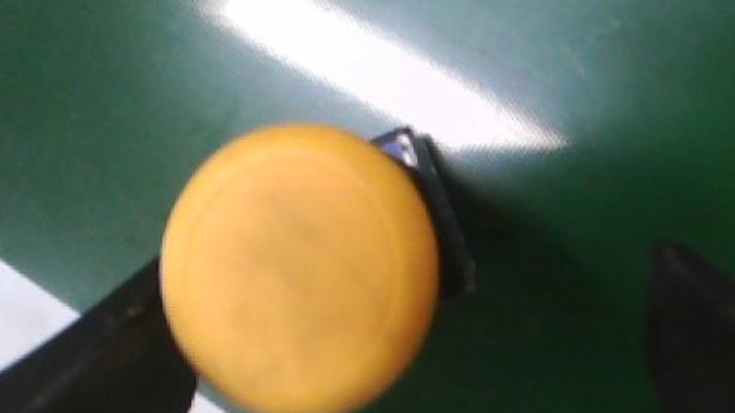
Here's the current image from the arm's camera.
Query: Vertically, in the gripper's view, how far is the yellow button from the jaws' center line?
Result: 2.4 cm up
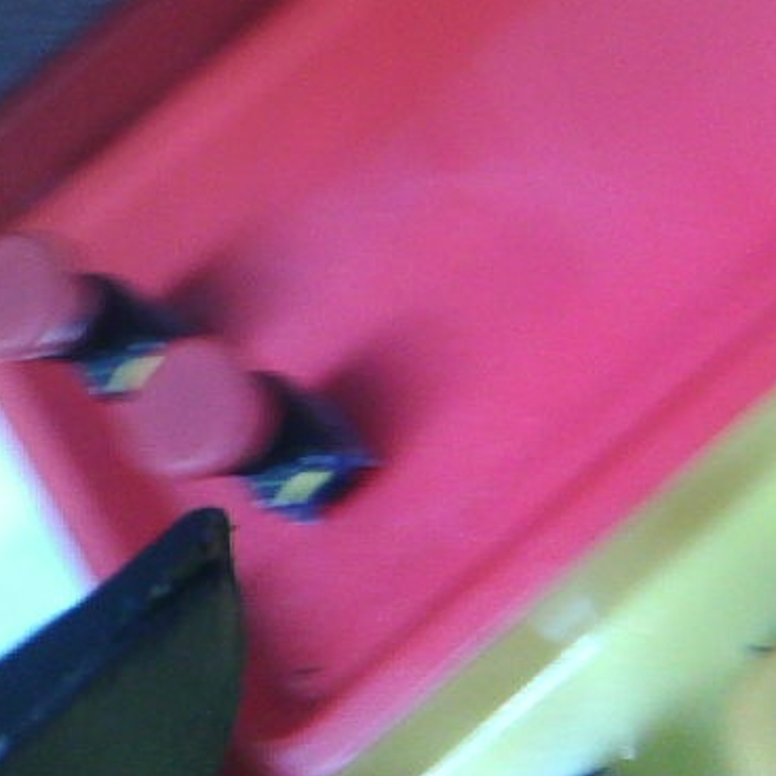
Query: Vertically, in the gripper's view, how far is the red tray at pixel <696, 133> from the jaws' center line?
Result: 0.2 cm up
